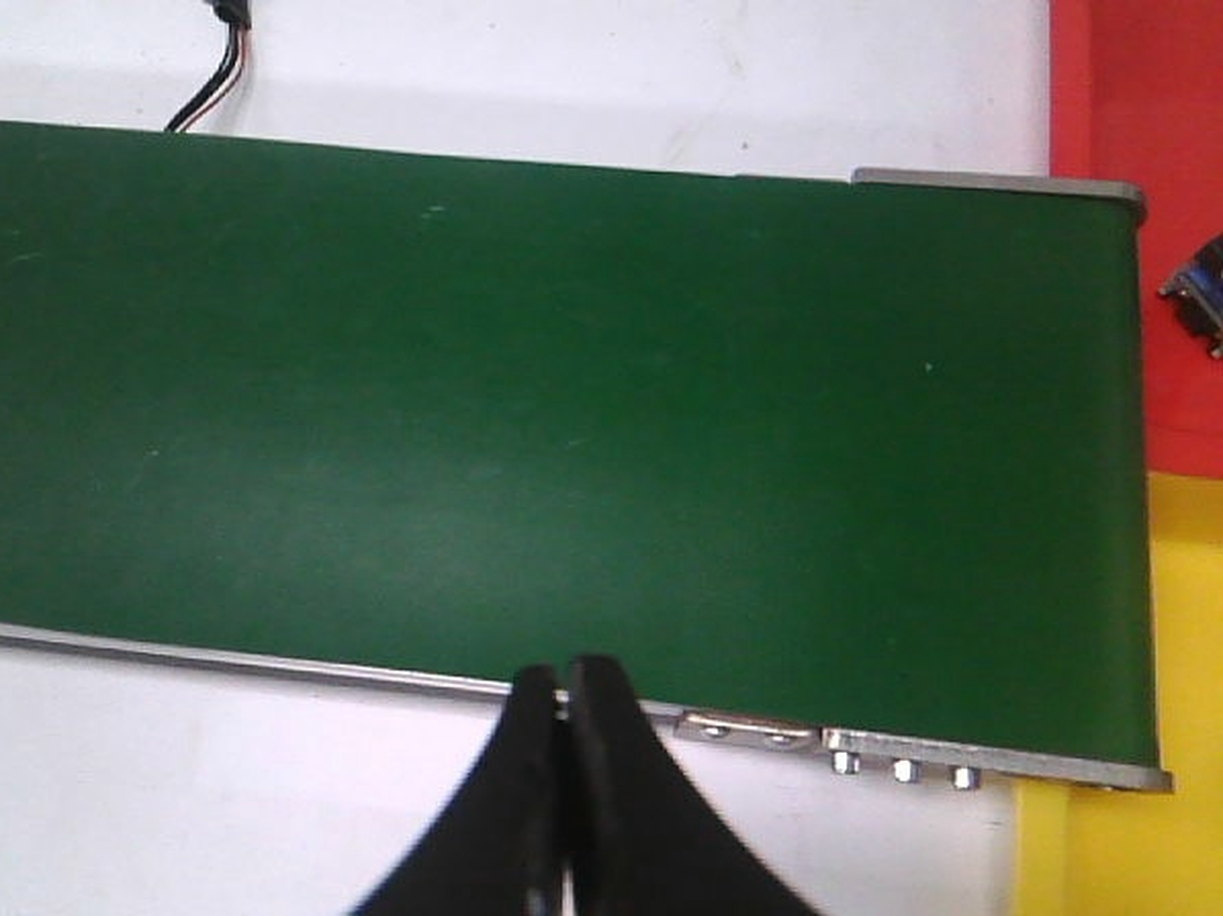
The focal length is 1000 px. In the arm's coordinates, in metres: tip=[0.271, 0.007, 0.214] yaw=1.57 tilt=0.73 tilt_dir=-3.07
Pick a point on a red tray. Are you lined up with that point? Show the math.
Red tray: pixel (1142, 84)
Spot straight below the gripper: (623, 799)
Error right in the image ≈ 0.196 m
Error up in the image ≈ 0.245 m
Image right, in the arm's axes = (cos(yaw), sin(yaw)) = (cos(1.57), sin(1.57)) = (0.001, 1.000)
Image up, in the arm's axes = (-sin(yaw), cos(yaw)) = (-1.000, 0.001)
Move = error right × image right + error up × image up = 0.196 × (0.001, 1.000) + 0.245 × (-1.000, 0.001) = (-0.245, 0.196) m
Goal = tip + move = (0.271, 0.007) + (-0.245, 0.196) = (0.026, 0.203) m
Length of the move = √((-0.245)² + 0.196²) = 0.314 m
Lined up (within 0.02 m)? 0.314 ≥ 0.02, so no
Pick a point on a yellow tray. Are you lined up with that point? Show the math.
Yellow tray: pixel (1125, 882)
Spot straight below the gripper: (623, 799)
Error right in the image ≈ 0.138 m
Error up in the image ≈ -0.022 m
Image right, in the arm's axes = (cos(yaw), sin(yaw)) = (cos(1.57), sin(1.57)) = (0.001, 1.000)
Image up, in the arm's axes = (-sin(yaw), cos(yaw)) = (-1.000, 0.001)
Move = error right × image right + error up × image up = 0.138 × (0.001, 1.000) + (-0.022) × (-1.000, 0.001) = (0.022, 0.138) m
Goal = tip + move = (0.271, 0.007) + (0.022, 0.138) = (0.293, 0.145) m
Length of the move = √(0.022² + 0.138²) = 0.140 m
Lined up (within 0.02 m)? 0.140 ≥ 0.02, so no
